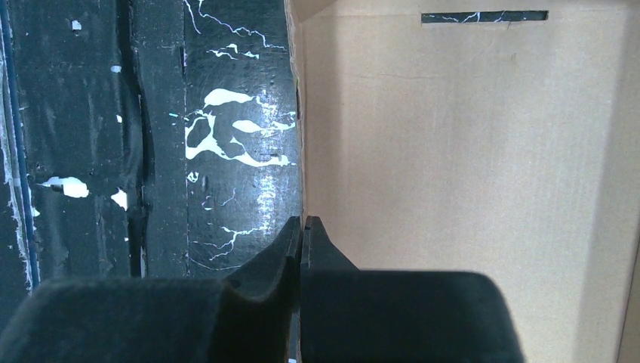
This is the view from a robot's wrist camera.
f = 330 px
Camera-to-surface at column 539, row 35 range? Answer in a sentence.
The surface at column 539, row 35 sits about 15.7 cm away.
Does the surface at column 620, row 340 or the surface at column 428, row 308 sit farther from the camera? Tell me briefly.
The surface at column 620, row 340, by depth.
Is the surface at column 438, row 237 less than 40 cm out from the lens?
Yes.
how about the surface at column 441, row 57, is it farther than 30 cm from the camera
No.
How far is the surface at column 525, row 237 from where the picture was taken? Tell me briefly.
Somewhere near 17.6 cm.
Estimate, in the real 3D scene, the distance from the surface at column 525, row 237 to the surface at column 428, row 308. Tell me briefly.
Approximately 17.7 cm.
